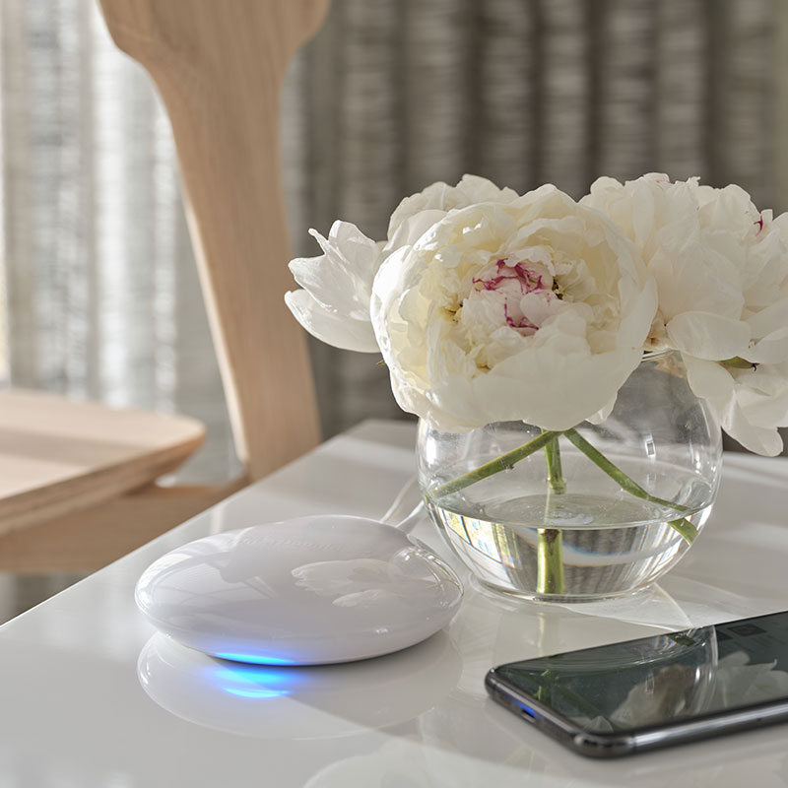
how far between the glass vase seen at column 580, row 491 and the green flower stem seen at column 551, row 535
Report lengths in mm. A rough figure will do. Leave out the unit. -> 31
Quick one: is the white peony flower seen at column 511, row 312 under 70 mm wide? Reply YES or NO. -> NO.
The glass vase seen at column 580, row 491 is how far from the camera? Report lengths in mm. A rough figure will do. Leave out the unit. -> 661
